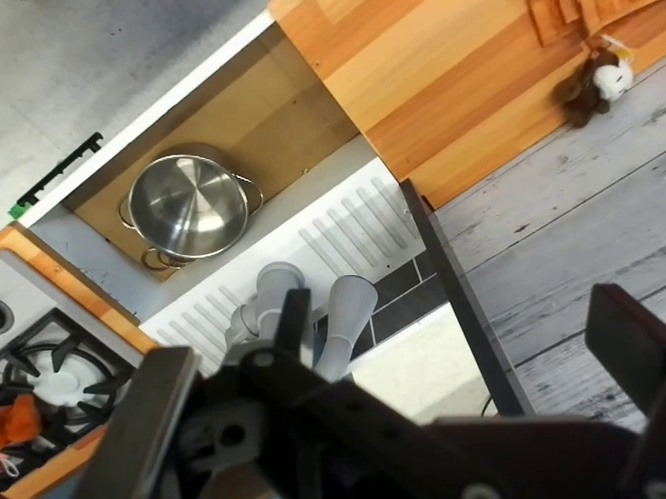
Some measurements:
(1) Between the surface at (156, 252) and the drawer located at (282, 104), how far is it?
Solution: Just about 0.241 m.
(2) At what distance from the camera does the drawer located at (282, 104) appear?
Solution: Estimated at 0.555 m.
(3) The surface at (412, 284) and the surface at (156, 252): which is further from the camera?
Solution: The surface at (156, 252) sits farther back.
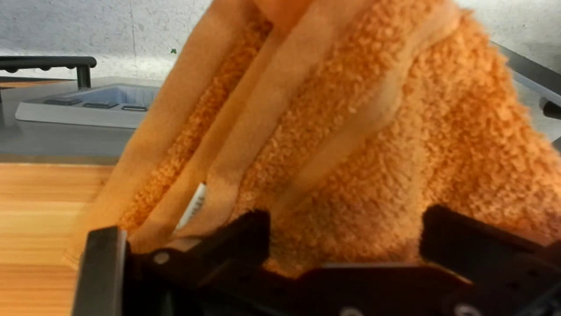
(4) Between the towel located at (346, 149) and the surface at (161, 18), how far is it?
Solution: Just about 0.665 m.
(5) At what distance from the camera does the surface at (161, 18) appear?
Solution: Estimated at 0.651 m.
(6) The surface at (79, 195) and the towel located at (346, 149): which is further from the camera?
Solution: The surface at (79, 195) sits farther back.
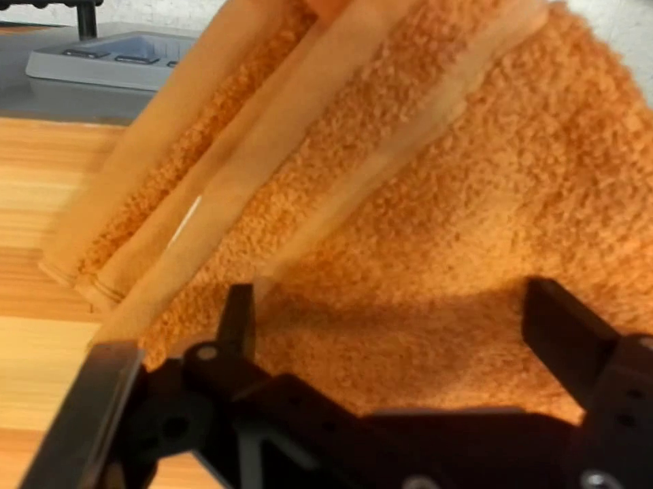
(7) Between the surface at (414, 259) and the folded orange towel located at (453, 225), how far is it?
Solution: Just about 0.015 m.
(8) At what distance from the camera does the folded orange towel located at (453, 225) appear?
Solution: Estimated at 0.143 m.
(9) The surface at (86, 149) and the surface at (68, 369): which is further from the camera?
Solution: The surface at (68, 369) sits farther back.
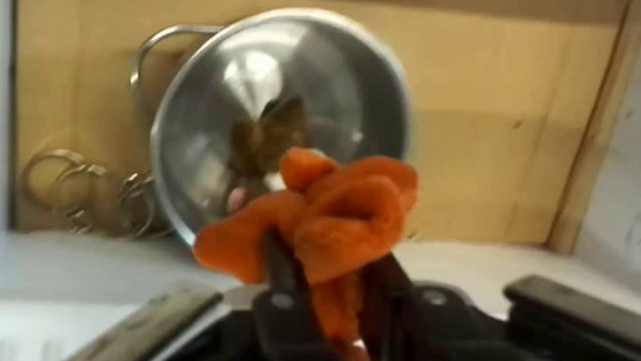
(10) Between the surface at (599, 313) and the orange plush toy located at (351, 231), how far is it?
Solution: Just about 0.052 m.
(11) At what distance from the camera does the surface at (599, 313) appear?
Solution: Estimated at 0.129 m.
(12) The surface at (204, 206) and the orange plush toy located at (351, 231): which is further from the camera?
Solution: The surface at (204, 206) sits farther back.
